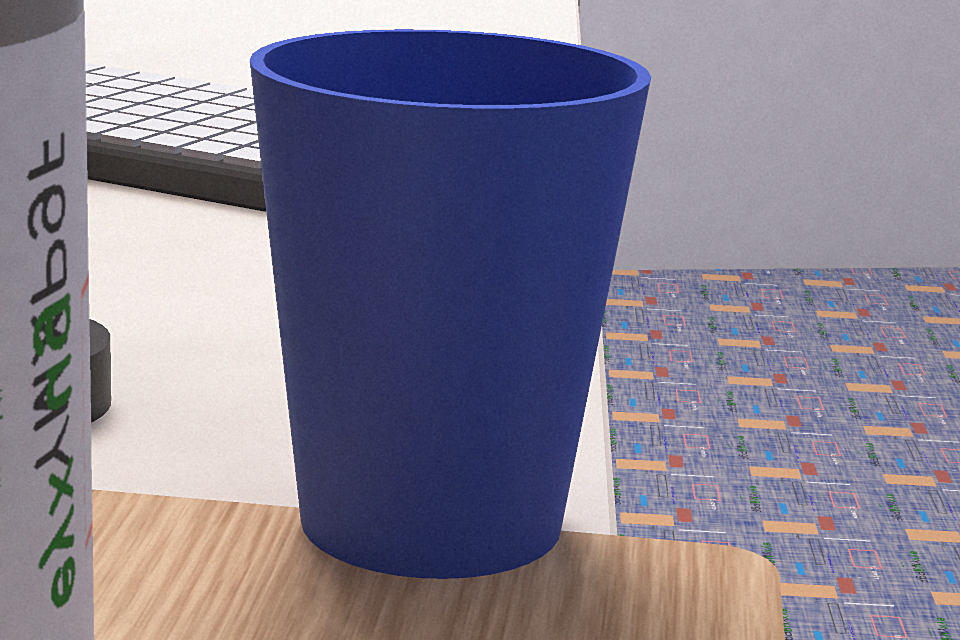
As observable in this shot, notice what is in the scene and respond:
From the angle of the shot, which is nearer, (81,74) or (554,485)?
(81,74)

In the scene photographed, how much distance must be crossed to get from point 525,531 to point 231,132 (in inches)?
14.83

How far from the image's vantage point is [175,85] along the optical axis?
34.46 inches

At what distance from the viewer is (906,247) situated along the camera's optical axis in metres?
4.09

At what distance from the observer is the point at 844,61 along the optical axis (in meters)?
3.94

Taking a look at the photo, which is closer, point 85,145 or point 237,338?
point 85,145

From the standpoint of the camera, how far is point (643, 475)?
2975 millimetres

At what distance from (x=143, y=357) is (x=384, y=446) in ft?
0.55

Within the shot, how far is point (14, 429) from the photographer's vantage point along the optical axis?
0.23 m

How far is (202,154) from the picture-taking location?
30.02 inches

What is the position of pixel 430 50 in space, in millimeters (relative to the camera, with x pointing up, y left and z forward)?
(66, 12, 487)

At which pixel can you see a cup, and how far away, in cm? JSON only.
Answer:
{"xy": [441, 281], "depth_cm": 42.0}

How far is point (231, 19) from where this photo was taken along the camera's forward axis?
1137 mm

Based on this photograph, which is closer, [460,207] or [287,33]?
[460,207]

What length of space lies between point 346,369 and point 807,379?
9.983 feet

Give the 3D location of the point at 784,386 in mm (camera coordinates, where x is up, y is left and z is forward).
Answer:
(-113, -518, 3379)

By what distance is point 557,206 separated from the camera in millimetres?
421

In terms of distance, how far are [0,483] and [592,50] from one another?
0.27 metres
